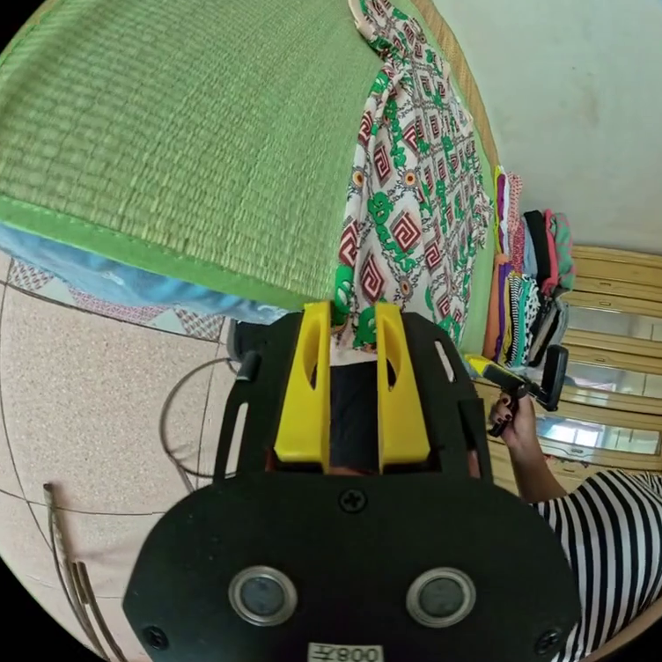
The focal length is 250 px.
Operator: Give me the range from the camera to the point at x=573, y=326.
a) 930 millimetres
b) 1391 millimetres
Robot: b) 1391 millimetres
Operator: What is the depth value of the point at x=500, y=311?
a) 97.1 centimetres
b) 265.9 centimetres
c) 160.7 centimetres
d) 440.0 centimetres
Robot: a) 97.1 centimetres
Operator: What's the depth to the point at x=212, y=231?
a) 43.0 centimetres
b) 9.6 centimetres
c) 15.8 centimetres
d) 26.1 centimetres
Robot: c) 15.8 centimetres
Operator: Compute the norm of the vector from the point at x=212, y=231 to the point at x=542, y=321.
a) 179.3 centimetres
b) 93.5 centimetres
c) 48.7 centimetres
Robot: a) 179.3 centimetres
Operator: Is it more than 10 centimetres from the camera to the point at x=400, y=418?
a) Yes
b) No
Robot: b) No
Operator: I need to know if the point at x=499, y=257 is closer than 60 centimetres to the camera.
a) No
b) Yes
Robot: a) No
